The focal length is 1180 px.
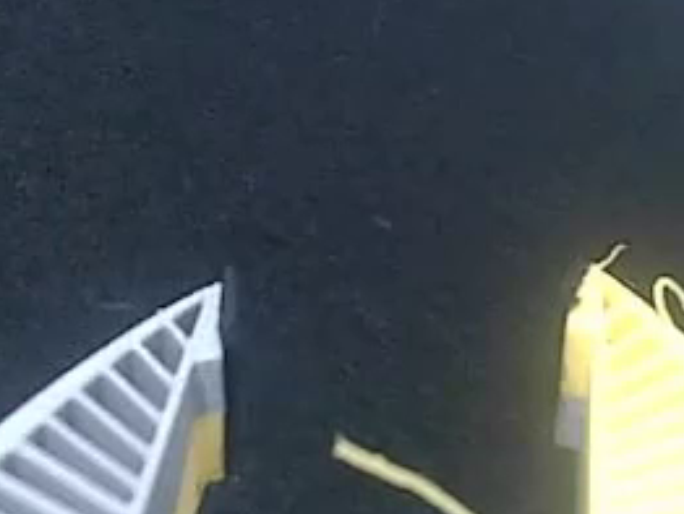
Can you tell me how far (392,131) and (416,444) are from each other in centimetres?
9.9

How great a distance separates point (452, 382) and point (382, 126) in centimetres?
8.5

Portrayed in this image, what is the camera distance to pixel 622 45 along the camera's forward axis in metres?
0.400

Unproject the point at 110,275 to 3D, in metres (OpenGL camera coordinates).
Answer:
(-0.053, -0.004, -0.275)

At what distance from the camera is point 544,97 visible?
0.368m

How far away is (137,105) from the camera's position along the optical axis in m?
0.312

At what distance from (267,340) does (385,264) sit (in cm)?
4.0

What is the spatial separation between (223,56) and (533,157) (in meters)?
0.095

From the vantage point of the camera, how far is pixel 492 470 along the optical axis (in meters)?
0.272

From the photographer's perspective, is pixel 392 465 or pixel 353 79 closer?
pixel 392 465

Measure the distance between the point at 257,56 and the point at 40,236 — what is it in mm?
94

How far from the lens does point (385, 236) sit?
309 millimetres

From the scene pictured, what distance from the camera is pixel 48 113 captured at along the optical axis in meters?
0.301

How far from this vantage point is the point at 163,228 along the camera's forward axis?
28.8cm

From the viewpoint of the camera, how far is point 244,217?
0.298 m

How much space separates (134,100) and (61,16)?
1.43 inches

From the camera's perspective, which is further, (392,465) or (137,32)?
(137,32)

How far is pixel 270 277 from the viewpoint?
28.9cm

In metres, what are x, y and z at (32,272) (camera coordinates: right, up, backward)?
(-0.069, -0.003, -0.270)

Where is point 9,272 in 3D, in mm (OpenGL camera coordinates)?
(-74, -3, -268)
